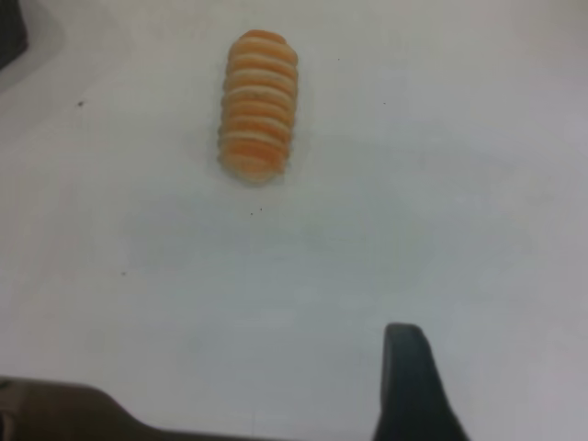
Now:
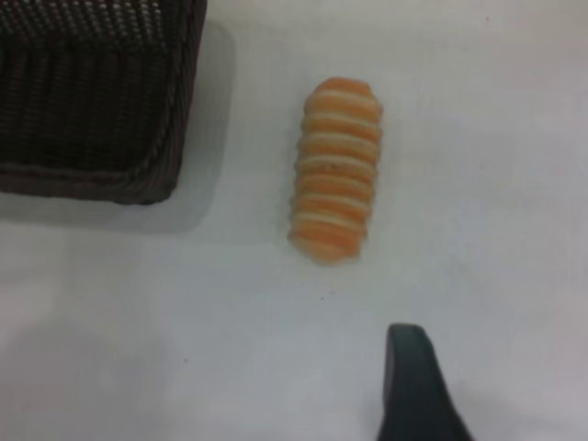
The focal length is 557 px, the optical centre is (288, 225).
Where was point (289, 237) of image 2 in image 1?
[218, 159]
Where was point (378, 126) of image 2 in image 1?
[294, 68]
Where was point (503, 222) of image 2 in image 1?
[406, 147]
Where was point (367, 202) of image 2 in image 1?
[288, 126]
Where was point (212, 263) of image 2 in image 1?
[148, 191]
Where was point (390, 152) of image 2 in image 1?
[306, 96]
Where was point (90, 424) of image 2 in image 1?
[29, 337]
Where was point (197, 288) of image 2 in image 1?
[135, 212]
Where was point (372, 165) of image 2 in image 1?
[291, 98]
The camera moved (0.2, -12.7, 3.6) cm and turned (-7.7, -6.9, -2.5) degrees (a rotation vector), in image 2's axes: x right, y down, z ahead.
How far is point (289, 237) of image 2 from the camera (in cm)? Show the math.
Same point in image 1: (218, 159)
Lens distortion: small
Corrected for the turn = (218, 159) rotated by (7.7, 6.9, 2.5) degrees = (289, 81)
Parallax in y = 81 - 237 = -156 px
Pixels from centre = 81 - 225 = -144 px
Depth = (focal length · move down - pixels from centre · move ahead) / parallax = (557 · (-12.7) - (-144) · 3.6) / (-156) = (-7073.9 - (-518.4)) / (-156) = -6555.5 / (-156) = 42.0 cm
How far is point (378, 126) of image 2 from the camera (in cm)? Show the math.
Same point in image 1: (294, 68)
Lens distortion: small
Corrected for the turn = (294, 68) rotated by (7.7, 6.9, 2.5) degrees = (373, -17)
Parallax in y = -17 - 126 = -143 px
Pixels from centre = -17 - 225 = -242 px
Depth = (focal length · move down - pixels from centre · move ahead) / parallax = (557 · (-12.7) - (-242) · 3.6) / (-143) = (-7073.9 - (-871.2)) / (-143) = -6202.7 / (-143) = 43.4 cm
